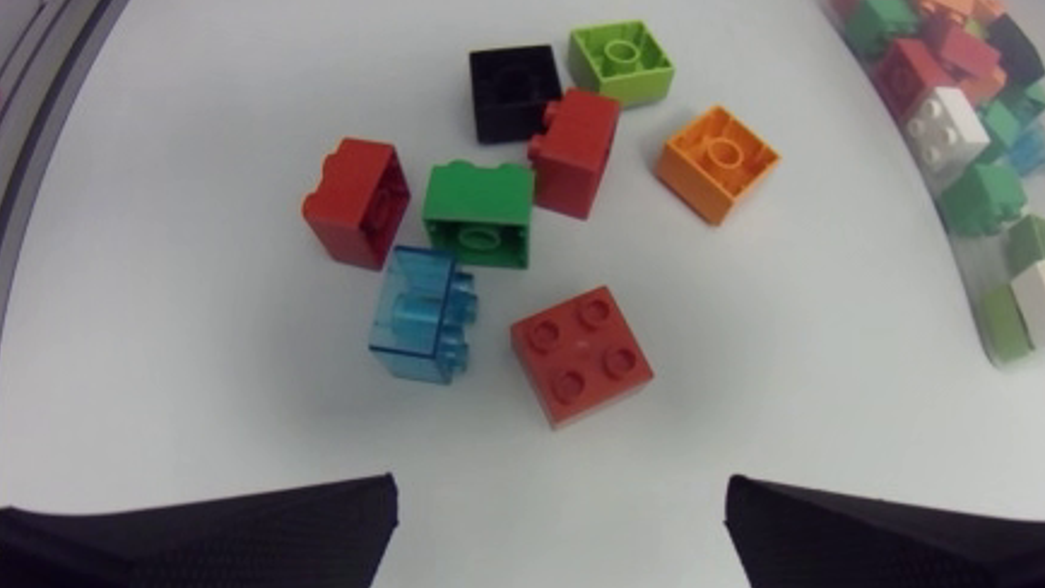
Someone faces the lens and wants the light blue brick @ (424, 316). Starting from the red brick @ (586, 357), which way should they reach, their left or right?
Right.
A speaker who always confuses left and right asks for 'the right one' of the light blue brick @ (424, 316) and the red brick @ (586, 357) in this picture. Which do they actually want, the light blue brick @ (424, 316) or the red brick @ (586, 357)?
The light blue brick.
